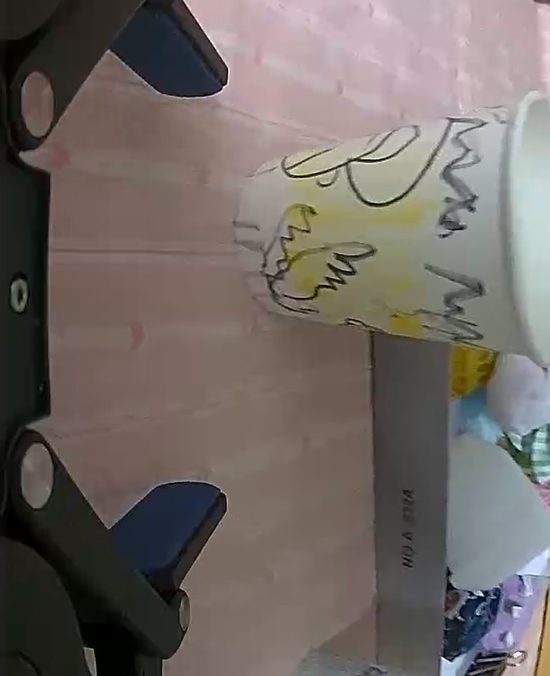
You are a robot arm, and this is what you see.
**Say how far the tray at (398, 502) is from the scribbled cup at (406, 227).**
14.1 cm

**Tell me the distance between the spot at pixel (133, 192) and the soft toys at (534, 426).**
21.9 cm

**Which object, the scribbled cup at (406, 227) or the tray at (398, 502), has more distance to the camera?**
the tray

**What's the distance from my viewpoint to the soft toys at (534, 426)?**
28.3 cm

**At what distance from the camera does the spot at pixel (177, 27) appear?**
10.7 cm

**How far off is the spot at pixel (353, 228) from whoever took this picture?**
15.8 cm

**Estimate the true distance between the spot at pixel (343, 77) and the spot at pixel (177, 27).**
13.3 cm

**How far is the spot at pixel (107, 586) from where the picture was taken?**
7.7 cm

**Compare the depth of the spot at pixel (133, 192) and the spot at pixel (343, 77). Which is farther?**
the spot at pixel (343, 77)

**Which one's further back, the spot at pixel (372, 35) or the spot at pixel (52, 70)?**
the spot at pixel (372, 35)

